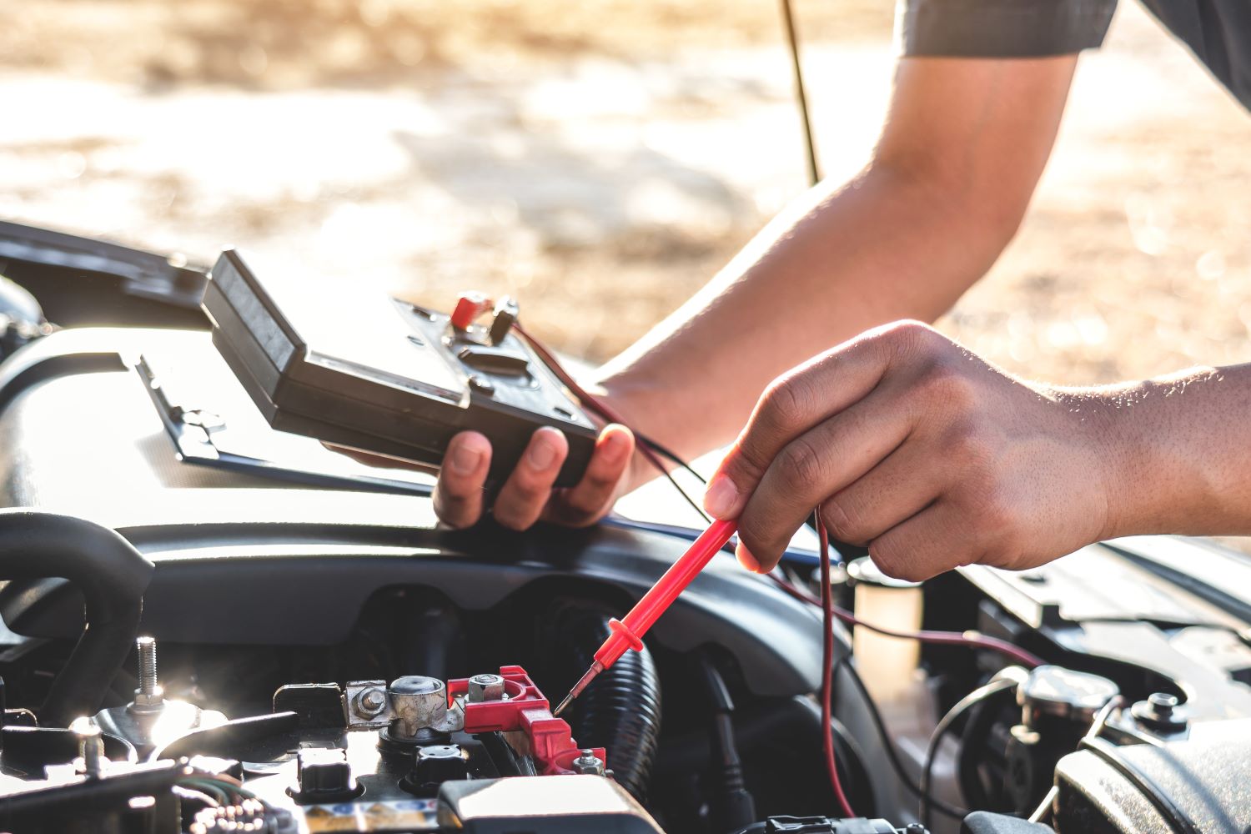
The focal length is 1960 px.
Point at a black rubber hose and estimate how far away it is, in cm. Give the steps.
Location: (613, 700)
Edge pixels: (578, 608), (645, 801)
Apparent span = sqrt((645 - 578)^2 + (801 - 608)^2) = 204 px
Actual span: about 8.5 cm
Depth = focal length * actual span / apparent span = 1960 * 8.5 / 204 = 81.7 cm
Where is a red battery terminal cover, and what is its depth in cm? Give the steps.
Location: (525, 720)
Edge pixels: (458, 678), (605, 764)
Apparent span = sqrt((605 - 458)^2 + (764 - 678)^2) = 170 px
Actual span: about 6.4 cm
Depth = focal length * actual span / apparent span = 1960 * 6.4 / 170 = 73.8 cm
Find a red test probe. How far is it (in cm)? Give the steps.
Location: (655, 604)
Edge pixels: (555, 714), (730, 521)
Apparent span = sqrt((730 - 555)^2 + (714 - 521)^2) = 261 px
Actual span: about 10.4 cm
Depth = focal length * actual span / apparent span = 1960 * 10.4 / 261 = 78.1 cm
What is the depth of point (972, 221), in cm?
111.7
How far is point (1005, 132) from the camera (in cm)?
111.0
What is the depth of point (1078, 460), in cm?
78.0
